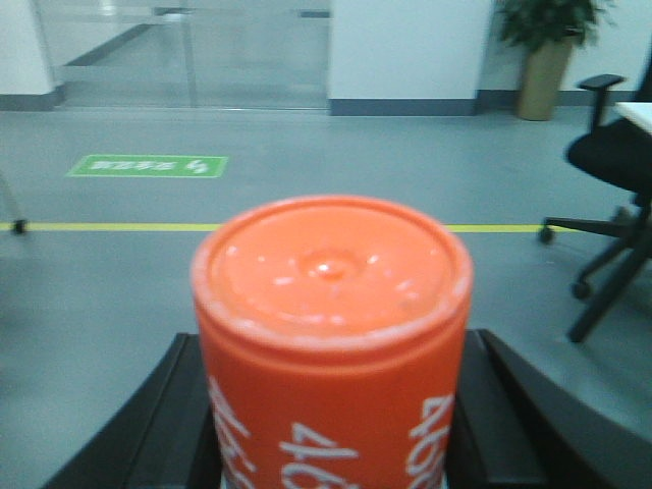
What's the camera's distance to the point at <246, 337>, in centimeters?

It's about 7.3cm away.

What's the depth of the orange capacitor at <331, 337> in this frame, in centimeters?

Estimated at 7.1cm.

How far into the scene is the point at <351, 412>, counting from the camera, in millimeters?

It's about 74mm away.

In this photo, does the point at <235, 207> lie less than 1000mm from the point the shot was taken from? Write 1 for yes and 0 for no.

0

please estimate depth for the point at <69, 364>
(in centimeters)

Roughly 150.3cm.

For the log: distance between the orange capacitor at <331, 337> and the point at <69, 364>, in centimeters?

They're about 166.6cm apart.

